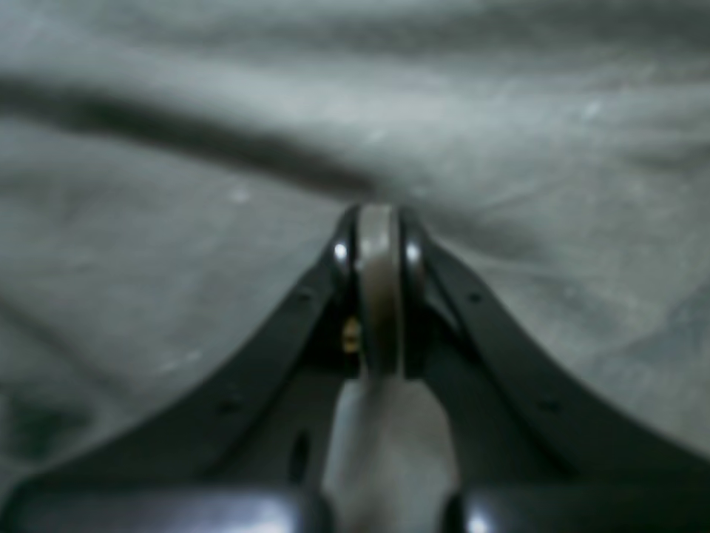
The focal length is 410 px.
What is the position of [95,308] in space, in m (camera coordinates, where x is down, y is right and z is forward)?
(0.015, -0.094, 0.157)

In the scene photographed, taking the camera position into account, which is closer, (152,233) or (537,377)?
(537,377)

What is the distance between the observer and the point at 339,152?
152 mm

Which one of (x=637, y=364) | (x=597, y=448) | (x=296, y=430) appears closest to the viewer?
(x=597, y=448)

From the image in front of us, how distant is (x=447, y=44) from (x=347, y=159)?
0.058 metres

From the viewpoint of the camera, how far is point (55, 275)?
0.517 feet

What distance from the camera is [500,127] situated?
0.493ft

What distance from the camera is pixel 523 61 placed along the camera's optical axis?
148 mm

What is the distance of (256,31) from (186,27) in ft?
0.085

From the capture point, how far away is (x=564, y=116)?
0.486 ft

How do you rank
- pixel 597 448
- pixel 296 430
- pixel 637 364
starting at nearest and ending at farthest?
1. pixel 597 448
2. pixel 296 430
3. pixel 637 364

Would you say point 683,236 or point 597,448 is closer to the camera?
point 597,448

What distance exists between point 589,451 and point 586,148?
13.3cm

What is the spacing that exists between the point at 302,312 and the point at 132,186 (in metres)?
0.114

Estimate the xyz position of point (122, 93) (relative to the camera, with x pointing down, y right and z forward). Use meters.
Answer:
(-0.063, -0.084, 0.155)

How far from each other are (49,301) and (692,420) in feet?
0.773

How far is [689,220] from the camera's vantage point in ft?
0.455

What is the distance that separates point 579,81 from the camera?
0.148 metres

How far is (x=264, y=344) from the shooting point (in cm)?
7.2

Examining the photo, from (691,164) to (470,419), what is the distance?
0.141 meters

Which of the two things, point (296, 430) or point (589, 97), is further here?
point (589, 97)

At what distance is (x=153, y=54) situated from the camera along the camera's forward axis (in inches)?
6.22

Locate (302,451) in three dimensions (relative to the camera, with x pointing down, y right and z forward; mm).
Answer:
(32, -9, 72)
